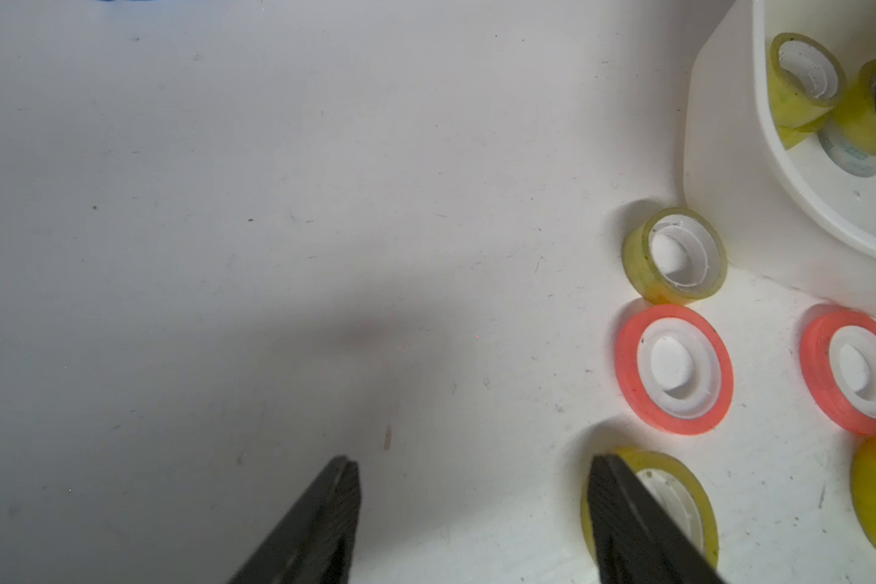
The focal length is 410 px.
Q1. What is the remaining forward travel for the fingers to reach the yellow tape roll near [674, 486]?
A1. 3.5 cm.

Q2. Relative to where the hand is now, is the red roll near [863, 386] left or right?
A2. Right.

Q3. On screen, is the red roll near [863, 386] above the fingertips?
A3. Yes.

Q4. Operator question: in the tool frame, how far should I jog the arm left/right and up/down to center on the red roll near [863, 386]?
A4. Right 18.7 cm; down 5.9 cm.

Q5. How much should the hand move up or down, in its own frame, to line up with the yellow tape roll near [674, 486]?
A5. Down 5.9 cm.

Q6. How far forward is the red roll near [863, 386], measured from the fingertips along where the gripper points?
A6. 8.3 cm.

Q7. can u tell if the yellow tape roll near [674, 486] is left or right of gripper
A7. Right.

